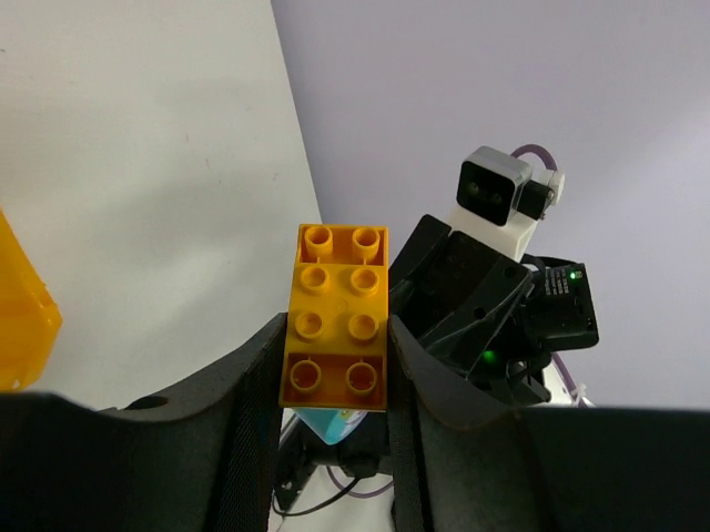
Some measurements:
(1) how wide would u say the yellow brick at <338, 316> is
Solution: Roughly 1.2in
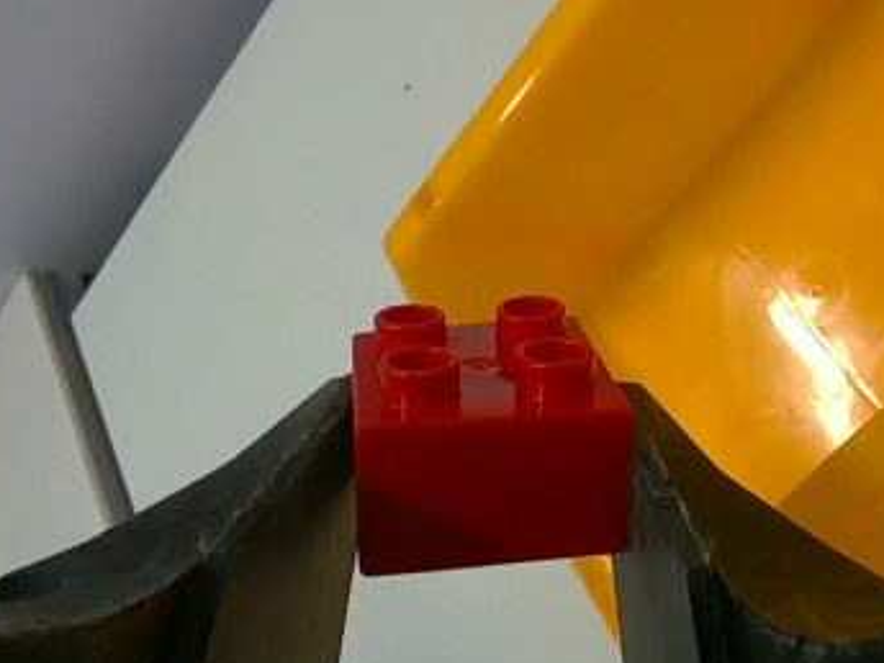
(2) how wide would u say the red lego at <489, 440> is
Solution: Roughly 1.3in
